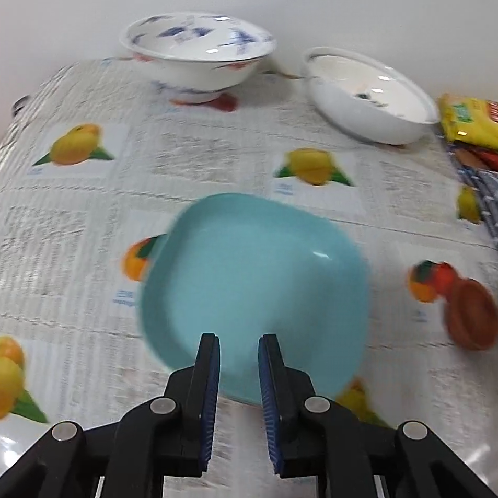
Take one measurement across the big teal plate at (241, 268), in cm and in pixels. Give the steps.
Physical size ≈ 14.4 cm
Opposite edges: (148, 270), (366, 332)
Size in the image = √((366 - 148)² + (332 - 270)²) = 227 px
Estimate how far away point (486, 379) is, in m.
0.229
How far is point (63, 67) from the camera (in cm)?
37.9
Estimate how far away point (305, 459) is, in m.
0.065
